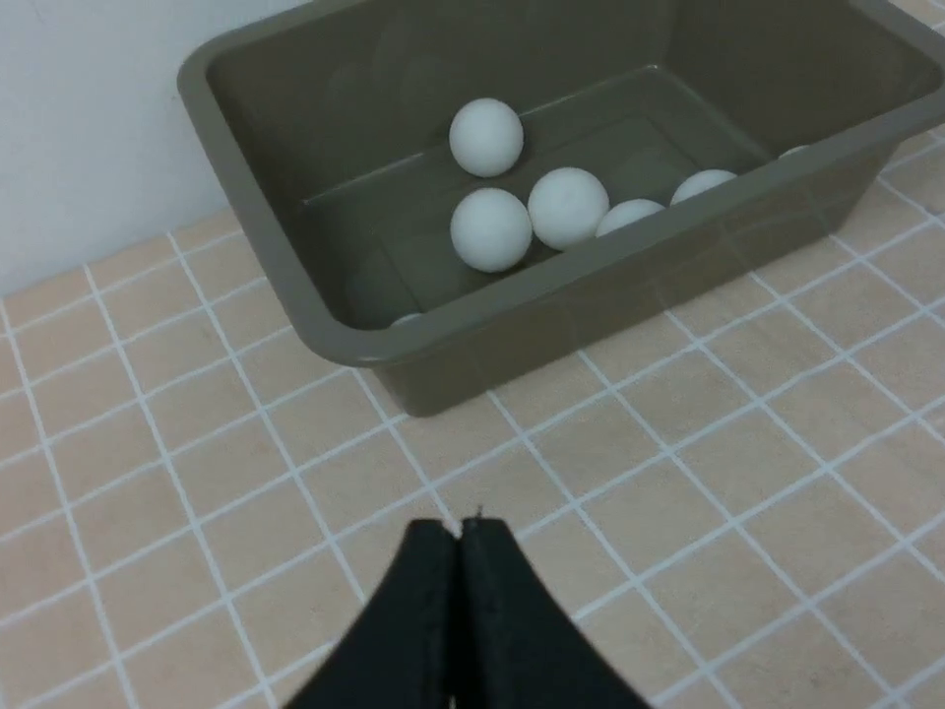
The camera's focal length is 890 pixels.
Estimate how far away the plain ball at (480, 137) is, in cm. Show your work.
True span ≈ 3.9 cm
Endpoints: (449, 137), (523, 137)
Apparent span = 523 − 449 = 74 px
Depth = focal length × true span ÷ apparent span = 890 × 3.9 ÷ 74 = 46.9 cm
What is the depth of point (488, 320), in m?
0.317
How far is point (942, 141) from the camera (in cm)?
47.4
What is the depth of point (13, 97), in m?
0.420
